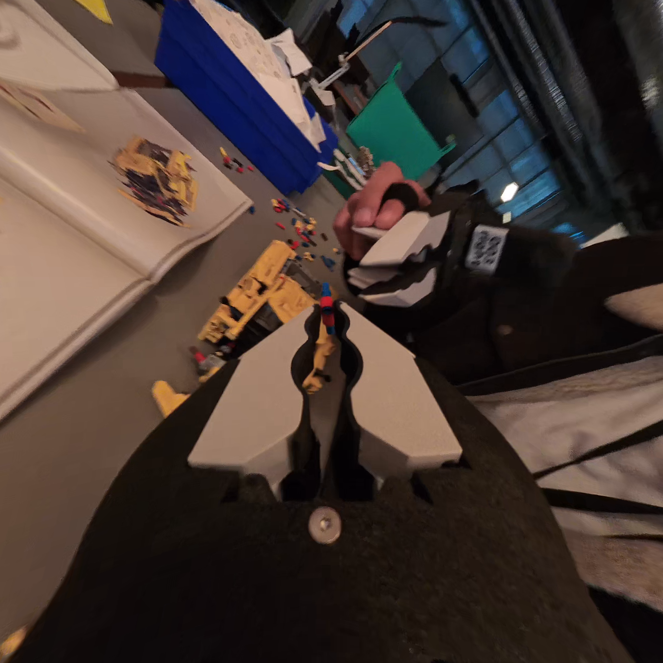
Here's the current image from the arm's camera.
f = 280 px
Point [656, 251] is at a depth of 30.4 centimetres.
Compared with point [16, 235], point [486, 42] is farther from the lens by 468.0 centimetres.
The actual distance between point [358, 470] and point [486, 42] is close to 740.6 centimetres.
In camera coordinates, point [155, 155] has a depth of 33.4 centimetres.
The distance from the camera to point [121, 58] is 38.0 centimetres.
The camera is separated from point [118, 111] by 32.3 centimetres.
